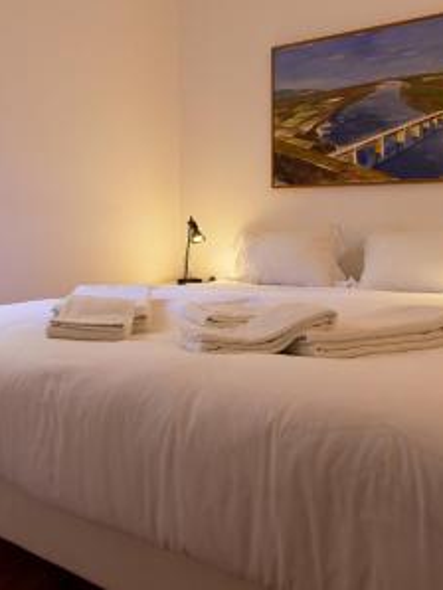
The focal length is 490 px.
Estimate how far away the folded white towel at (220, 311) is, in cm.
122.5
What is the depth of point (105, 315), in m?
1.279
